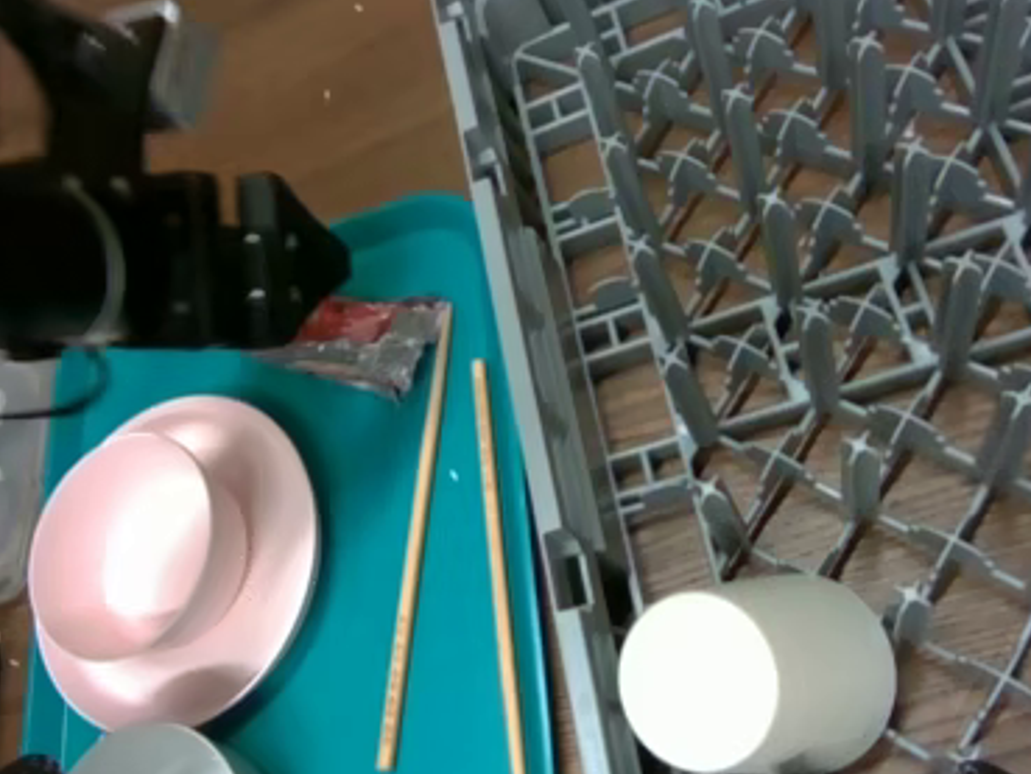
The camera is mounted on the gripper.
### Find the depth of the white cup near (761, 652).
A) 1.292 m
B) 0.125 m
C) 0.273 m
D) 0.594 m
C

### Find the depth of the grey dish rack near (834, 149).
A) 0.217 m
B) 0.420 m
B

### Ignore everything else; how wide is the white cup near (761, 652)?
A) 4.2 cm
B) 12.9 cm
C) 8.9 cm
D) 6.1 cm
D

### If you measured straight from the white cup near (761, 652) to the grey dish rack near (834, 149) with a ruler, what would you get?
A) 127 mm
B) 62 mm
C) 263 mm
C

